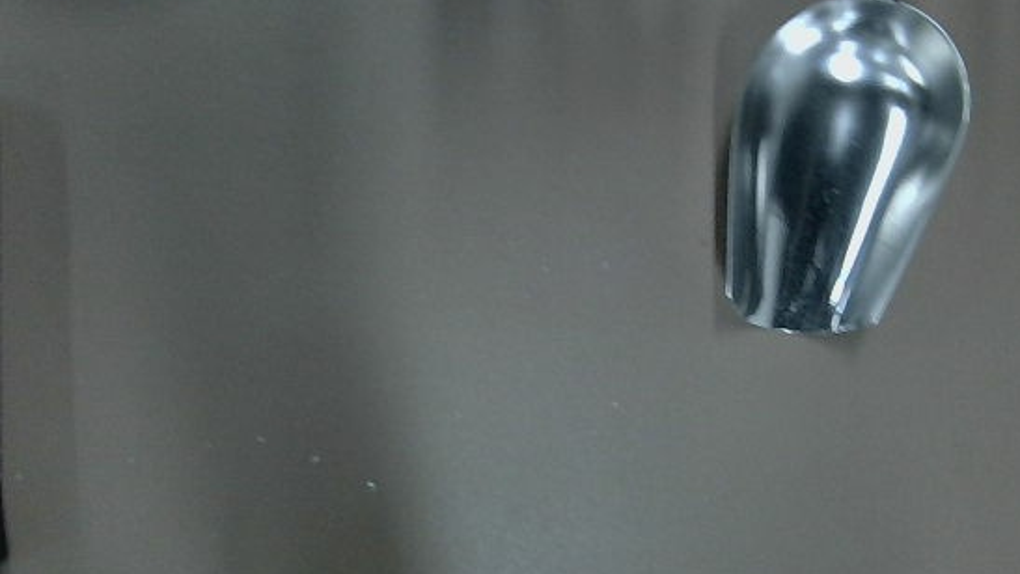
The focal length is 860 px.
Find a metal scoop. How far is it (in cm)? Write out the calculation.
Position in the image: (854, 101)
Edge pixels: (766, 49), (967, 111)
Size in pixels = √((967 − 766)² + (111 − 49)²) = 210 px
Physical size ≈ 8.8 cm
Depth = focal length × physical size / size in pixels = 860 × 8.8 / 210 = 36.0 cm
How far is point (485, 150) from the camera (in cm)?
37.6
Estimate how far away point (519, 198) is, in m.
0.378
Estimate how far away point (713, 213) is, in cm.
38.9
